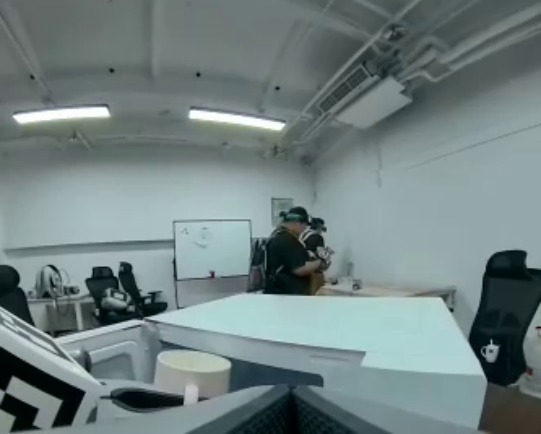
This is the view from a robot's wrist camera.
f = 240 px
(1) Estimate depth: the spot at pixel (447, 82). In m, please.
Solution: About 2.22 metres.
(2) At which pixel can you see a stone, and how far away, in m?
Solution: No stone visible.
